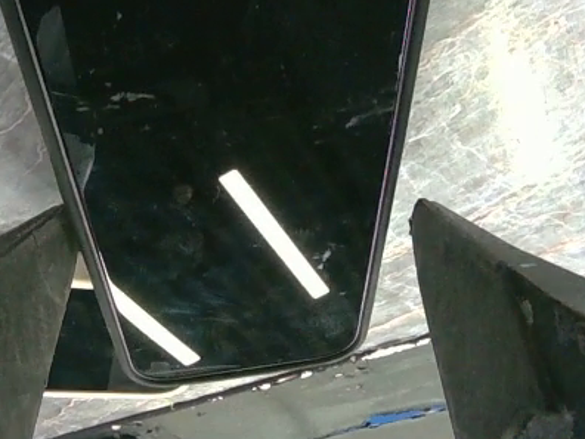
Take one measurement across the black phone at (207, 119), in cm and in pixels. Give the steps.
True size: about 7.5 cm
Endpoints: (43, 131), (408, 106)
Size in the image = sqrt((408 - 43)^2 + (131 - 106)^2) = 366 px
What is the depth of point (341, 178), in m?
0.133
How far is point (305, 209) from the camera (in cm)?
13.9
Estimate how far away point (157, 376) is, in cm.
17.7
